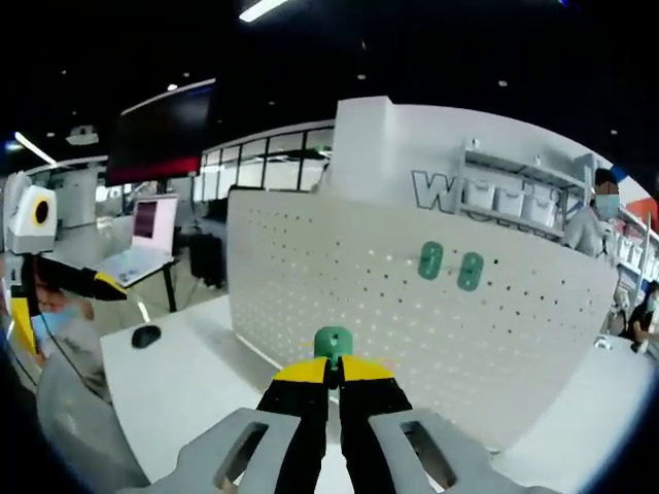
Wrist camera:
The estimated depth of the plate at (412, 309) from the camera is 258 millimetres.
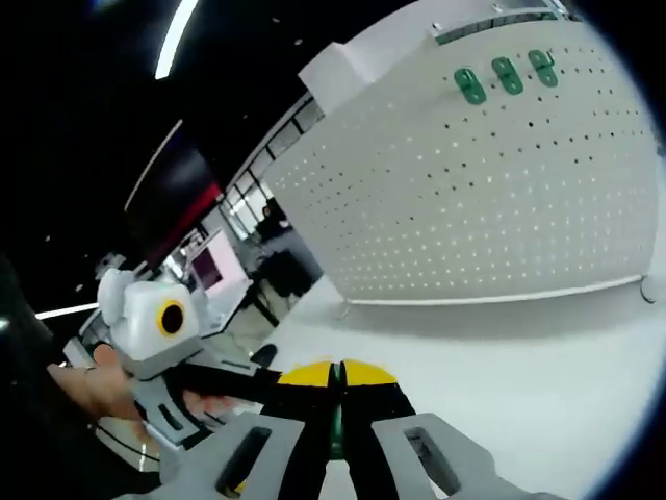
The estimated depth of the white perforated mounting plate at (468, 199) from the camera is 240 millimetres.
